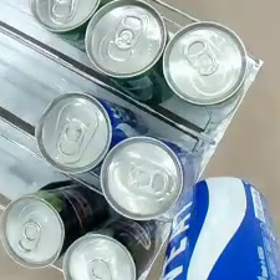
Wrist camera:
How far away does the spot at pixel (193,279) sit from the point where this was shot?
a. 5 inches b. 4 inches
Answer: a. 5 inches
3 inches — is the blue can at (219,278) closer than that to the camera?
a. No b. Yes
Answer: a. No
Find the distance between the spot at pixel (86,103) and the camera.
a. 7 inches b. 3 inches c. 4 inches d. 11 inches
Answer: d. 11 inches
